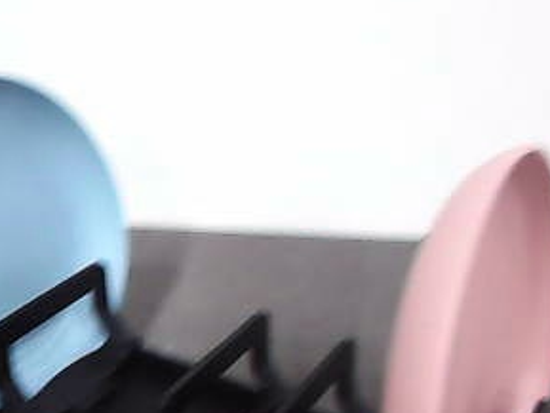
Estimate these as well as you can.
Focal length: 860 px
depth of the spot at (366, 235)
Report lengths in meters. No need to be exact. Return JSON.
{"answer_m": 0.78}
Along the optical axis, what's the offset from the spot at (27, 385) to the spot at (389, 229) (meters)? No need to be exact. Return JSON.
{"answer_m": 0.27}
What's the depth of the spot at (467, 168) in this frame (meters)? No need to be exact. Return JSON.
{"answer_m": 0.75}
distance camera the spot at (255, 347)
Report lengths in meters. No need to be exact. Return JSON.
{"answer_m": 0.50}
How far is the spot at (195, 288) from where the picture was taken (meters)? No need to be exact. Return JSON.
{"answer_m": 0.68}
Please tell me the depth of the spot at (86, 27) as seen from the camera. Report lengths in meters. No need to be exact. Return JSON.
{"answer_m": 0.72}
